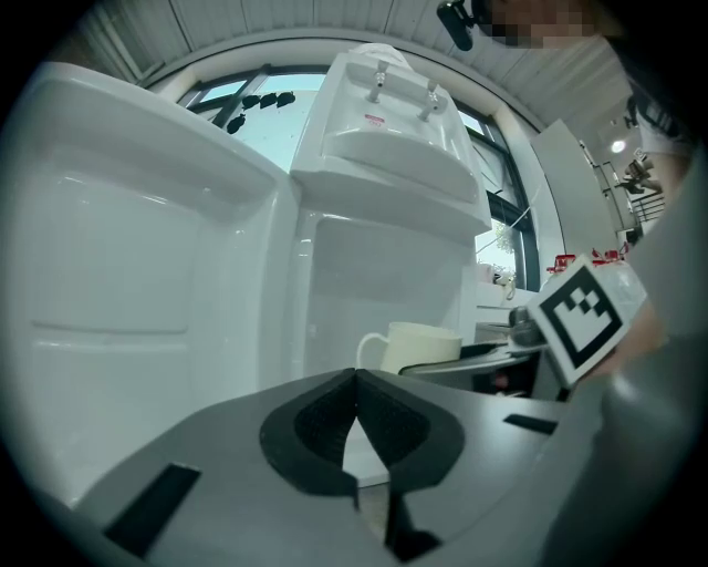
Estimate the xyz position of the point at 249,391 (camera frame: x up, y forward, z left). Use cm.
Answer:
(-10.3, 13.1, 9.8)

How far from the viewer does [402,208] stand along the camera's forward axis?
0.20 metres

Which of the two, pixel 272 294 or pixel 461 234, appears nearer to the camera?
pixel 272 294

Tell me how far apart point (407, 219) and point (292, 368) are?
0.24 meters

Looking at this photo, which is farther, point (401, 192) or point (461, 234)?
point (461, 234)

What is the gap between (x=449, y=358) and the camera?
0.448 ft

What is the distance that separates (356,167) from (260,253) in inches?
5.19

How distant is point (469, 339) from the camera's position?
23.6cm

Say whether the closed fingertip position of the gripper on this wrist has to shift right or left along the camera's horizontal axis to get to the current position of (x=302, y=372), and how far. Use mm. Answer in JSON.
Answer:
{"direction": "left", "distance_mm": 65}

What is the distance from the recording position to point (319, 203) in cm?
19.0

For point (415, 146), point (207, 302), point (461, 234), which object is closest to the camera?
point (207, 302)

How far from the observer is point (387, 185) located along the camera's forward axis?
165 mm

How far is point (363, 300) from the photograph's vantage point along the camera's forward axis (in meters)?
0.35

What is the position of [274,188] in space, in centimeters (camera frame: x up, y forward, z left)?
(9.5, 14.3, 7.5)

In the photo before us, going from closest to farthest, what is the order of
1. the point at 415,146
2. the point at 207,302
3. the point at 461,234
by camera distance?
the point at 207,302
the point at 415,146
the point at 461,234

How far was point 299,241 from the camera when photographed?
0.18 m

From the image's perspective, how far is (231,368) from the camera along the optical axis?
131mm

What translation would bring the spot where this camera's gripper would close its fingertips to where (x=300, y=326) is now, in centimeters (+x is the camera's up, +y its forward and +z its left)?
(0.7, 7.0, 6.5)

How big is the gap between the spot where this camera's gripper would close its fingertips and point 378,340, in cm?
5.4

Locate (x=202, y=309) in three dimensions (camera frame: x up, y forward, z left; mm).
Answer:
(-22, 120, 132)

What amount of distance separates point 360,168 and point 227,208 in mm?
139

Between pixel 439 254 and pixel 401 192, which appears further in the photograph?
pixel 439 254

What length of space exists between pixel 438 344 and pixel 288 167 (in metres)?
0.23

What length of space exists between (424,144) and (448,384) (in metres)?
0.23

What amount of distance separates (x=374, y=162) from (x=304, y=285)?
158mm

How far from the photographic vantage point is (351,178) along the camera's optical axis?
0.525 ft

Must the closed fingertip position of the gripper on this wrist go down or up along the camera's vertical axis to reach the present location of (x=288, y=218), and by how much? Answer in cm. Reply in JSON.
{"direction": "up", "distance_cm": 12.2}
